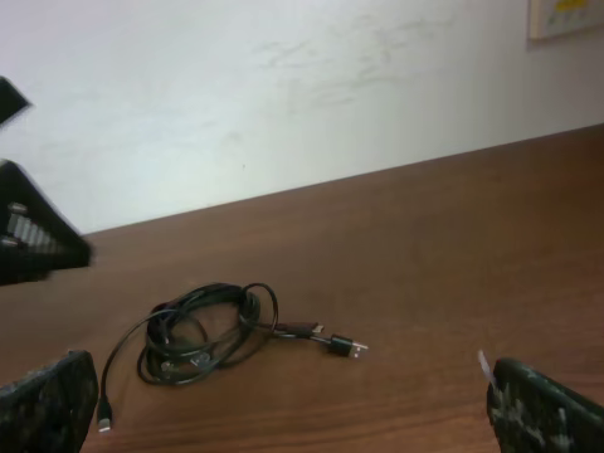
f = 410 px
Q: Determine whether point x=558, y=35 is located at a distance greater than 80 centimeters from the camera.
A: no
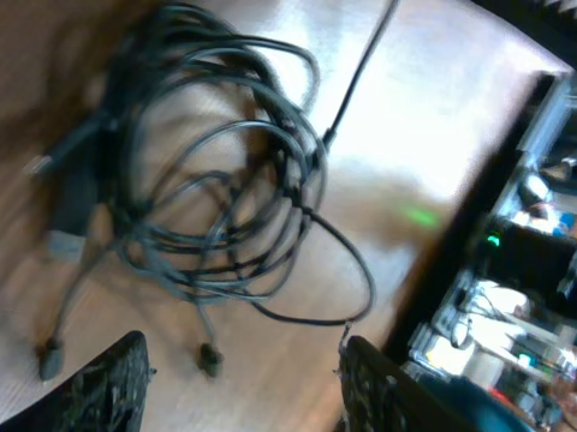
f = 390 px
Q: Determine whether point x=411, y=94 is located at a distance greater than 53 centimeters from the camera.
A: no
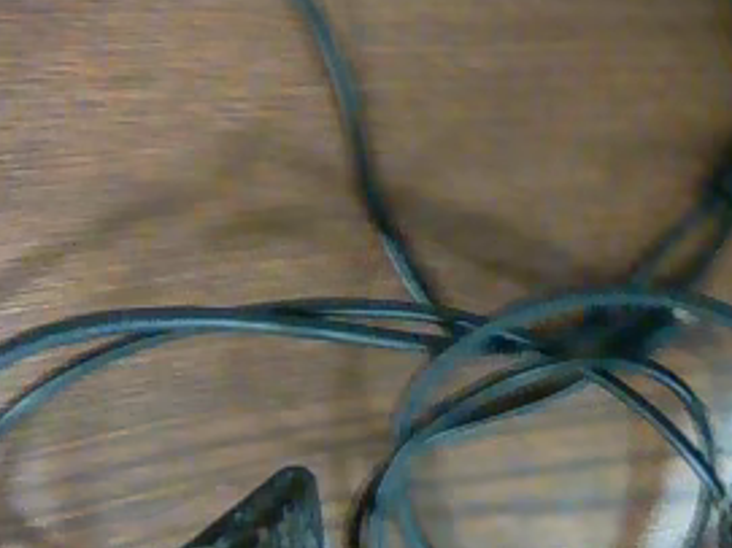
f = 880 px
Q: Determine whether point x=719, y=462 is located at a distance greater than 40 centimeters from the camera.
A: no
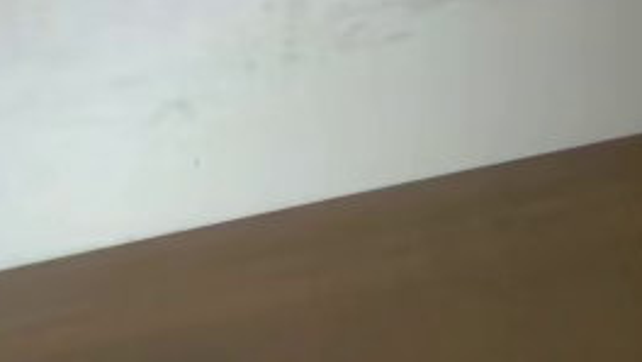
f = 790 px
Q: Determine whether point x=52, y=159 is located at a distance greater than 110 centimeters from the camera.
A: no
